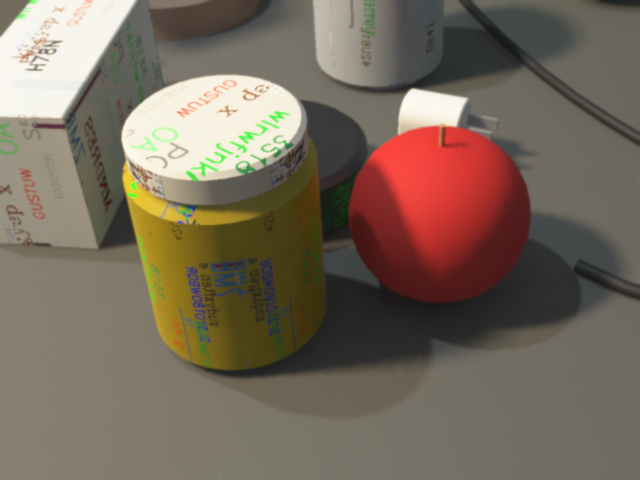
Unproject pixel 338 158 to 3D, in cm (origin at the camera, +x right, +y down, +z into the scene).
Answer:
(0.9, -4.0, 44.9)

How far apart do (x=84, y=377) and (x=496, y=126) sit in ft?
0.801

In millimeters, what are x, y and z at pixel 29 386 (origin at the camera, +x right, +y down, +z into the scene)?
(-124, 63, 394)

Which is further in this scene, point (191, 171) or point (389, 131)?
point (389, 131)

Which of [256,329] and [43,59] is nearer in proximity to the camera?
[256,329]

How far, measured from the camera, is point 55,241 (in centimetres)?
46.1

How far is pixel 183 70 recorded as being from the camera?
1.940 ft

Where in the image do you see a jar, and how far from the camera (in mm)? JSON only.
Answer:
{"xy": [227, 219], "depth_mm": 336}

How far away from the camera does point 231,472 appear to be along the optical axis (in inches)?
14.00

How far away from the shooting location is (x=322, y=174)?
44.0cm

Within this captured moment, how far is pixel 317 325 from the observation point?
40.1 cm

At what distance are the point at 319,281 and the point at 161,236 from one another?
76 mm

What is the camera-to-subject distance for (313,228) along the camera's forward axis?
1.210 feet

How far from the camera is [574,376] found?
1.258 ft

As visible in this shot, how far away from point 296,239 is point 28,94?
6.19 inches

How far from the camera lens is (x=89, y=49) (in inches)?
17.93

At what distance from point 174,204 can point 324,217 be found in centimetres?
12.2
